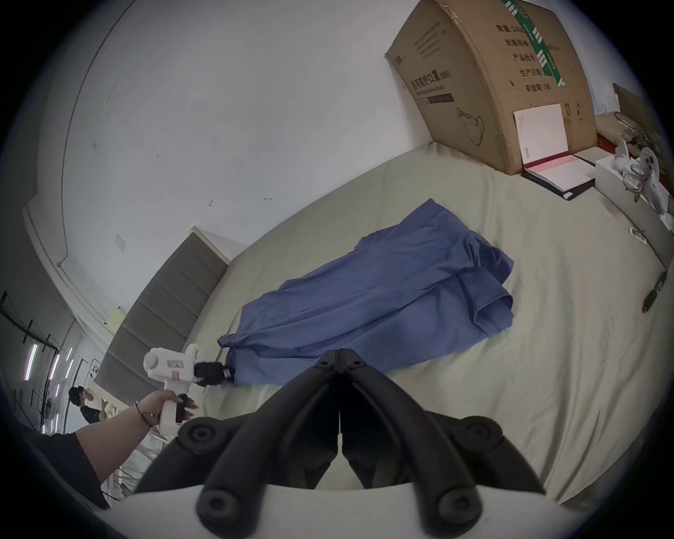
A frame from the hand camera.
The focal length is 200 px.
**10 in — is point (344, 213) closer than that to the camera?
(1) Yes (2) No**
2

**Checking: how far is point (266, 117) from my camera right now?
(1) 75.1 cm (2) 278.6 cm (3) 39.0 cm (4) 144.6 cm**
1

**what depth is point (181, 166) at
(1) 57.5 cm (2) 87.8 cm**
2

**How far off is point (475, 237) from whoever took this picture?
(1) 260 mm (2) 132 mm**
1

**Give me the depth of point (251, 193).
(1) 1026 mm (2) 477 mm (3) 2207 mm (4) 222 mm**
1

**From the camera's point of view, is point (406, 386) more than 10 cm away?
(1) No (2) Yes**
2

